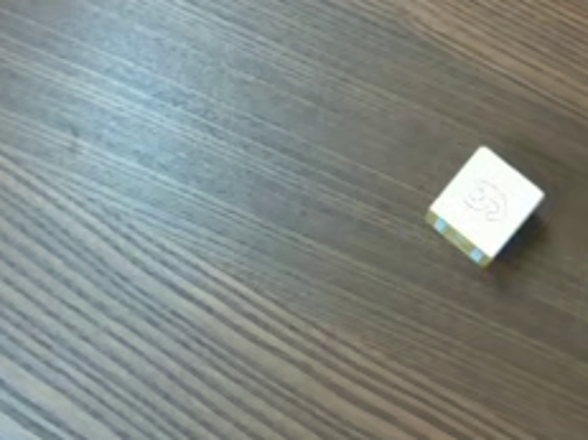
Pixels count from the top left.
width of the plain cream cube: 3.0 cm
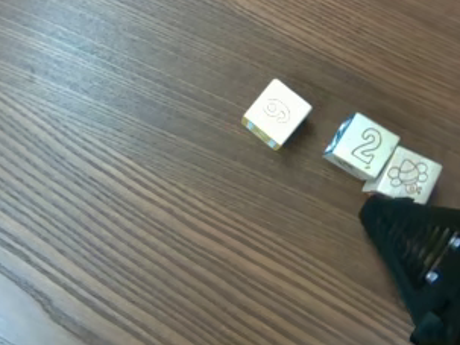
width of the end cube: 2.9 cm
